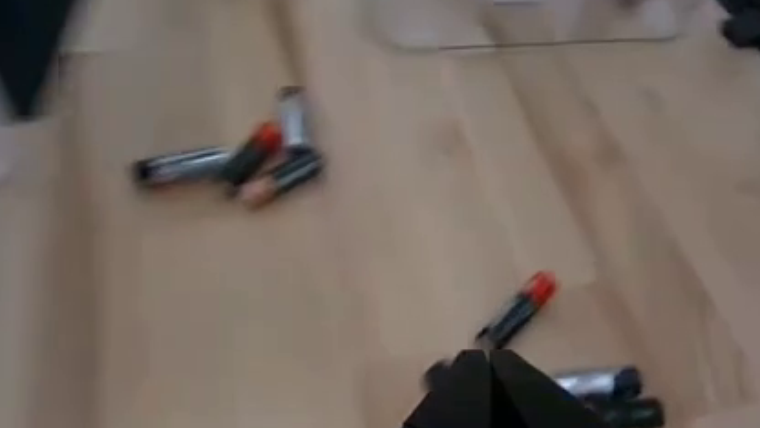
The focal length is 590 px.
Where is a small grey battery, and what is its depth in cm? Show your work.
Location: (187, 167)
Endpoints: (135, 175), (226, 160)
Span in the image = √((226 - 135)² + (175 - 160)²) = 92 px
Actual span ≈ 4.8 cm
Depth = focal length · actual span / span in the image = 590 · 4.8 / 92 = 30.8 cm
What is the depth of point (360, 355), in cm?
27.4
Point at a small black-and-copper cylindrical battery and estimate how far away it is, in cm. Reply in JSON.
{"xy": [633, 416], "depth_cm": 25.4}
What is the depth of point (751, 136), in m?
0.374
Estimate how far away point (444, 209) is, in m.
0.324
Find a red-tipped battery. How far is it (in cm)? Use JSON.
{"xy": [527, 302], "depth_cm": 28.2}
